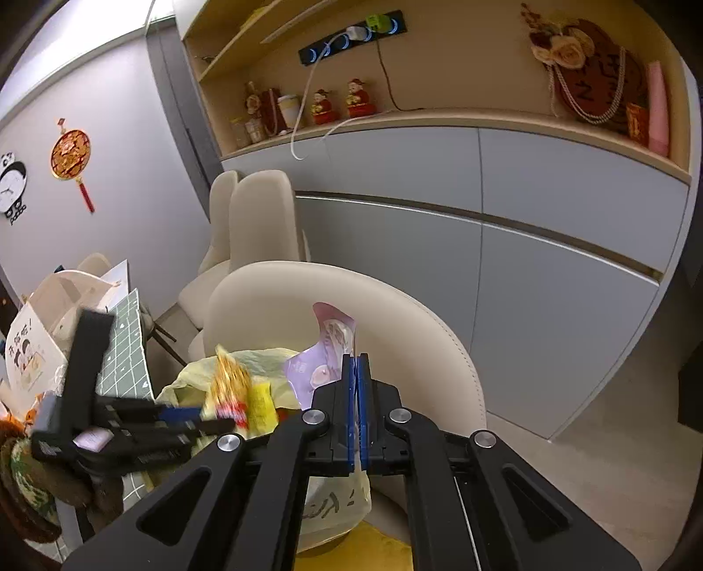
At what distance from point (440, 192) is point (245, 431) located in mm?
552

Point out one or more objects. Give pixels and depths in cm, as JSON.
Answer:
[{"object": "purple packet", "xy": [327, 352], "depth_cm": 16.1}]

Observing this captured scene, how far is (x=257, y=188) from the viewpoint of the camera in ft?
2.54

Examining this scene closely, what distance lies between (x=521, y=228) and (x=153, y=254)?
7.691ft

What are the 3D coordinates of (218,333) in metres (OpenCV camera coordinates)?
(-0.169, 0.048, 0.311)

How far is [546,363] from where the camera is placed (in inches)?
22.34

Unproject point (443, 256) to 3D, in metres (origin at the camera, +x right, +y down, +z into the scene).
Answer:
(0.223, -0.094, 0.632)

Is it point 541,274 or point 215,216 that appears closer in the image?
point 541,274

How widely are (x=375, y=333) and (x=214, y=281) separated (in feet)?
4.12

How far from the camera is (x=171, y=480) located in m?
0.04

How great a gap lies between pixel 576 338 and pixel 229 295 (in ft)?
2.27

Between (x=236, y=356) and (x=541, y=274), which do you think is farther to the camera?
(x=541, y=274)

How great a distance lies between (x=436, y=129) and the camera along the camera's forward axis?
1.441ft

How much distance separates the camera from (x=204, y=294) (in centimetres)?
118.1

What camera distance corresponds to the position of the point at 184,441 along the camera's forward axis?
13.4 cm

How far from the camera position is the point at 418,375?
0.601ft

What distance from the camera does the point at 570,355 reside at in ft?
1.62

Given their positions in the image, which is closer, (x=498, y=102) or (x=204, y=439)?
(x=204, y=439)
